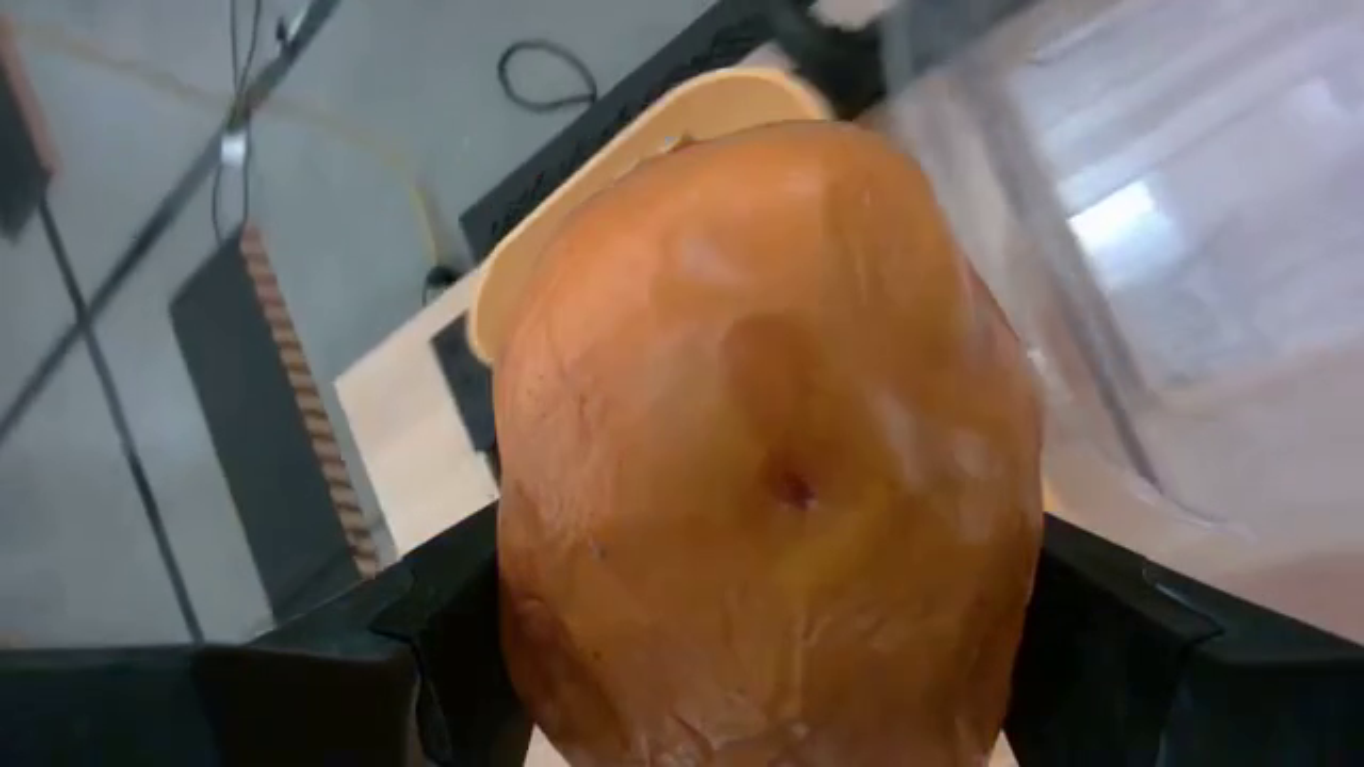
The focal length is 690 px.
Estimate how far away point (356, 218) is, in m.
1.64
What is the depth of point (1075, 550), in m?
0.08
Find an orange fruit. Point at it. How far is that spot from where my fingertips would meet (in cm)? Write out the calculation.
Where the fingertips would meet: at (752, 511), depth ~ 11.0 cm
Orange fruit: at (768, 437), depth ~ 6.1 cm
Forward = object depth - fingertip depth = 6.1 - 11.0 = -4.9 cm
Right of the fingertips ~ -0.3 cm
Down from the fingertips ~ -1.5 cm
Total distance = sqrt(forward**2 + right**2 + down**2) = sqrt((-4.9)**2 + (-0.3)**2 + (-1.5)**2) = 5.1 cm
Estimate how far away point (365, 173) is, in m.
1.61
